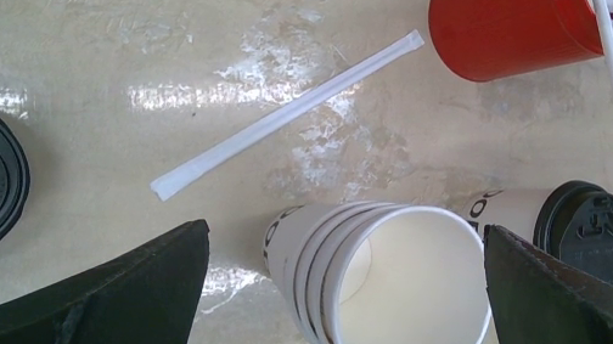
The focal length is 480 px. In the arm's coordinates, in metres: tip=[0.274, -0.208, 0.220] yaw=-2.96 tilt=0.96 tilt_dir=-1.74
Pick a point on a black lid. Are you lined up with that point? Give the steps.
Black lid: pixel (585, 224)
Going straight down, the gripper lands at: (226, 201)
Gap right in the image ≈ 0.227 m
Gap up in the image ≈ -0.016 m
Image right, in the arm's axes = (cos(yaw), sin(yaw)) = (cos(-2.96), sin(-2.96)) = (-0.984, -0.181)
Image up, in the arm's axes = (-sin(yaw), cos(yaw)) = (0.181, -0.984)
Move = gap right · image right + gap up · image up = 0.227 · (-0.984, -0.181) + (-0.016) · (0.181, -0.984) = (-0.226, -0.025) m
Goal = tip + move = (0.274, -0.208) + (-0.226, -0.025) = (0.048, -0.233) m
Distance to move = √((-0.226)² + (-0.025)²) = 0.227 m
Lined up (within 0.02 m)? 0.227 ≥ 0.02, so no
